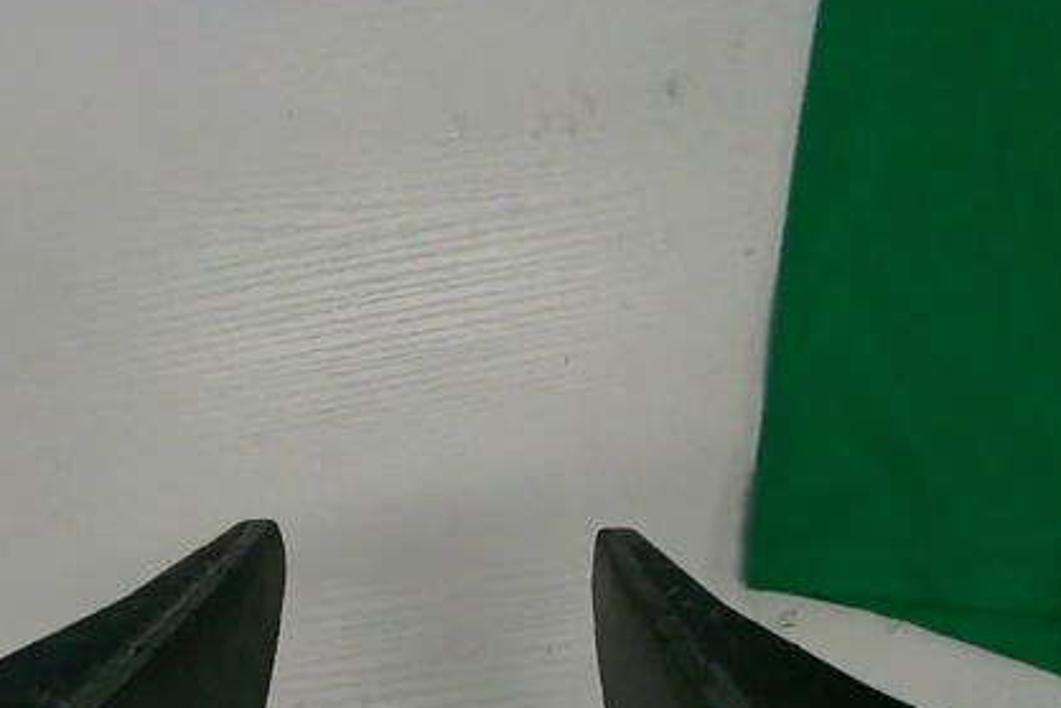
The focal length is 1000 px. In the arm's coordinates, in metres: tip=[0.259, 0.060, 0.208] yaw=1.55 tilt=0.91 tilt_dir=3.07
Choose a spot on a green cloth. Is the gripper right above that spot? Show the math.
Green cloth: at (1029, 434)
Going straight down, the gripper lands at: (425, 495)
Offset right in the picture ≈ 0.213 m
Offset up in the picture ≈ 0.022 m
Picture right, in the arm's axes = (cos(yaw), sin(yaw)) = (cos(1.55), sin(1.55)) = (0.021, 1.000)
Picture up, in the arm's axes = (-sin(yaw), cos(yaw)) = (-1.000, 0.021)
Move = offset right * picture right + offset up * picture up = 0.213 * (0.021, 1.000) + 0.022 * (-1.000, 0.021) = (-0.018, 0.213) m
New position = tip + move = (0.259, 0.060) + (-0.018, 0.213) = (0.241, 0.273) m
Length of the move = sqrt((-0.018)^2 + 0.213^2) = 0.214 m
Lined up (within 0.02 m)? 0.214 >= 0.02, so no
